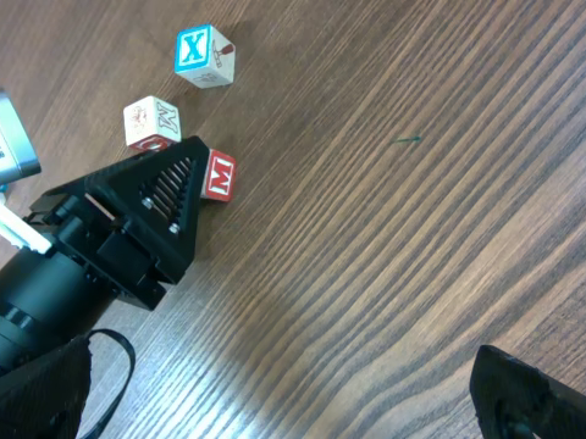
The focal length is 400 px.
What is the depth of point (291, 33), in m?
0.27
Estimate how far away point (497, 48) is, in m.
0.21
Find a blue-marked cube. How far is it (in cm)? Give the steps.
Position in the image: (204, 62)
Edge pixels: (205, 24), (205, 87)
Span in the image = 87 − 24 = 63 px
Real span ≈ 4.1 cm
Depth = focal length × real span ÷ span in the image = 400 × 4.1 ÷ 63 = 26.0 cm
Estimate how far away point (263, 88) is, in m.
0.27
